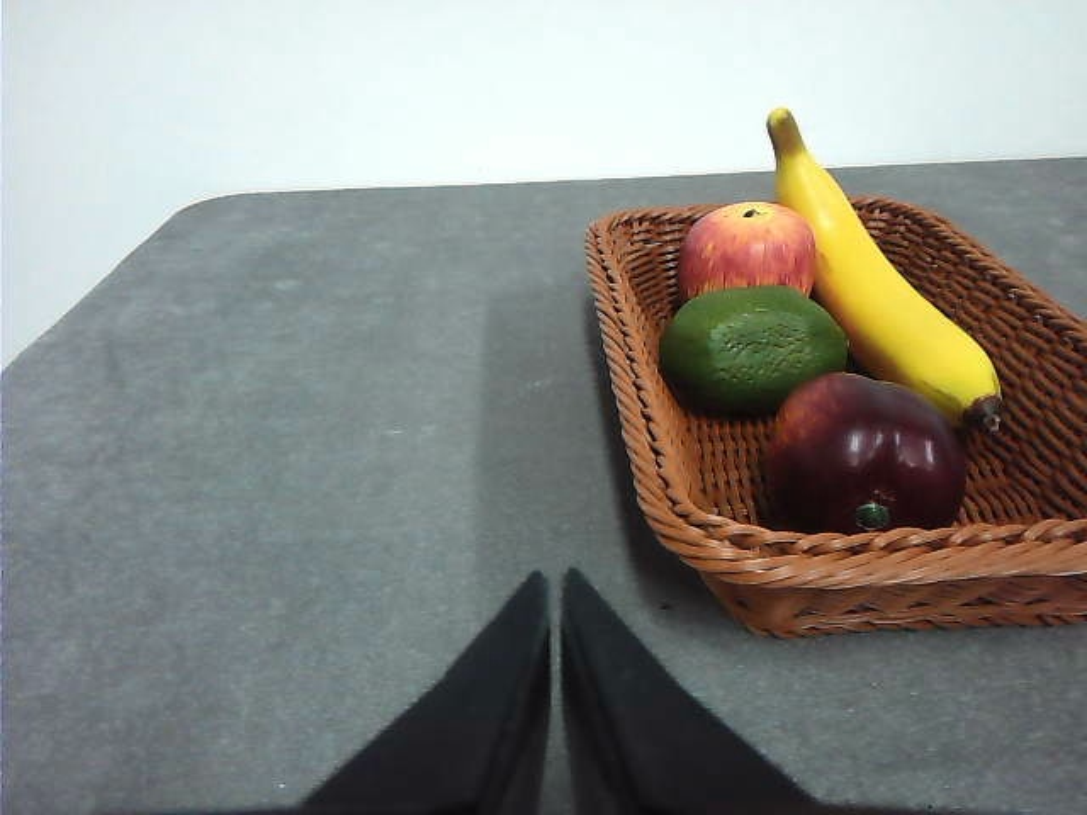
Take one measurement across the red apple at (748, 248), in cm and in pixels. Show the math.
Real size ≈ 6.6 cm
Edge pixels: (679, 251), (815, 247)
Apparent size = √((815 − 679)² + (251 − 247)²) = 136 px
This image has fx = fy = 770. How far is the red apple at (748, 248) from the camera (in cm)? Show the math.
Distance = focal length × real size / apparent size = 770 × 6.6 / 136 = 37.4 cm
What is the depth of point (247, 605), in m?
0.279
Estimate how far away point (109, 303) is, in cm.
50.1
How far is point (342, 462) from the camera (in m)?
0.351
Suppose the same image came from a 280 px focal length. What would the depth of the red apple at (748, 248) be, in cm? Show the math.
Distance = focal length × real size / apparent size = 280 × 6.6 / 136 = 13.6 cm
